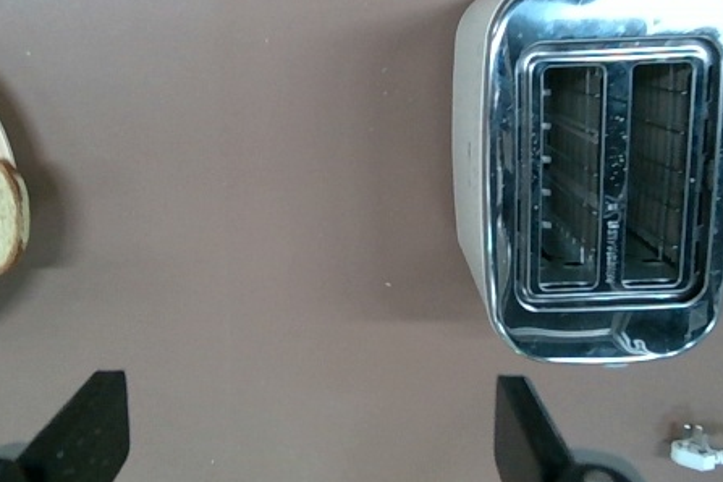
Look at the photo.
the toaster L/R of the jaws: Right.
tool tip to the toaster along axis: 0.233 metres.
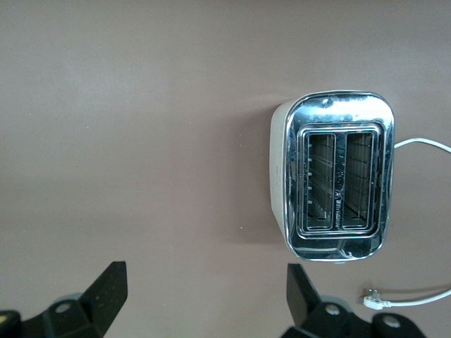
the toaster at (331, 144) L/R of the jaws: Right.
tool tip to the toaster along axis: 0.231 metres.
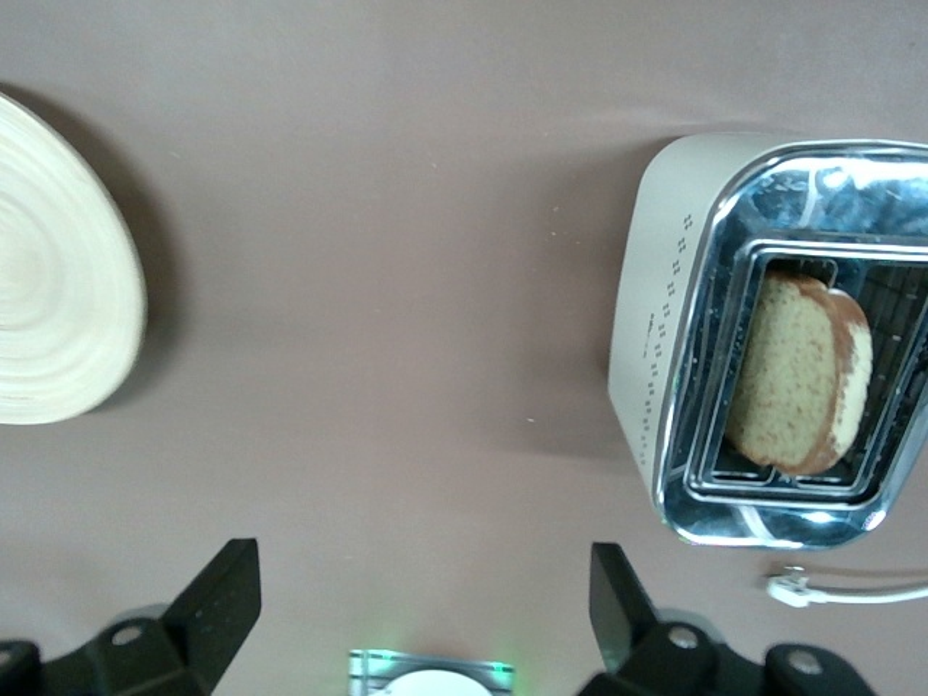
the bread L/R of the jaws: Right.
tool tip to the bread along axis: 0.134 metres.
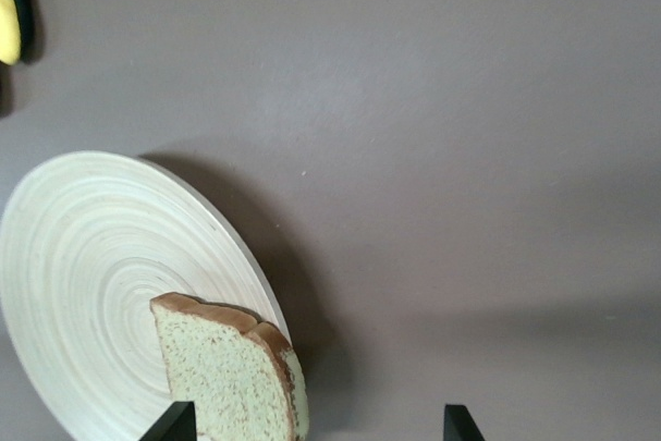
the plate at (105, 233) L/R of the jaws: Left.
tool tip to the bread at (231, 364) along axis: 0.117 metres.
